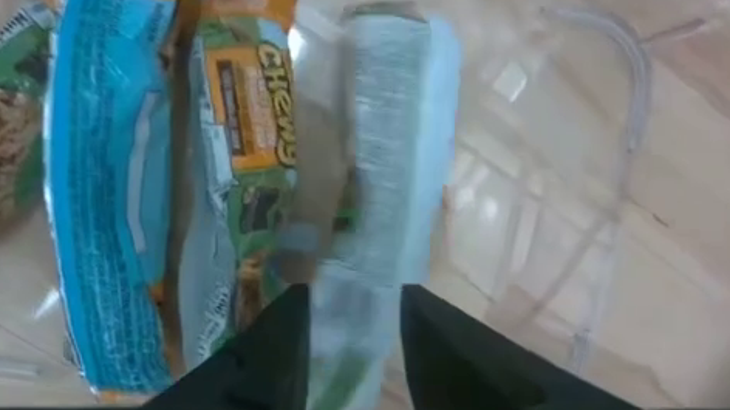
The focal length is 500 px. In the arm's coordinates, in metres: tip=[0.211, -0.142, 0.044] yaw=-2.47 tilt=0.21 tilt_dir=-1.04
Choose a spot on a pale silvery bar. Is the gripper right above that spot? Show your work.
Pale silvery bar: at (387, 215)
Where the gripper would land: (340, 262)
Gap right in the picture ≈ 0.013 m
Gap up in the picture ≈ 0.014 m
Picture right, in the arm's axes = (cos(yaw), sin(yaw)) = (cos(-2.47), sin(-2.47)) = (-0.783, -0.622)
Picture up, in the arm's axes = (-sin(yaw), cos(yaw)) = (0.622, -0.783)
Move = gap right × picture right + gap up × picture up = 0.013 × (-0.783, -0.622) + 0.014 × (0.622, -0.783) = (-0.001, -0.019) m
New position = tip + move = (0.211, -0.142) + (-0.001, -0.019) = (0.210, -0.161) m
Length of the move = √((-0.001)² + (-0.019)²) = 0.019 m
Lined up (within 0.02 m)? 0.019 < 0.02, so yes
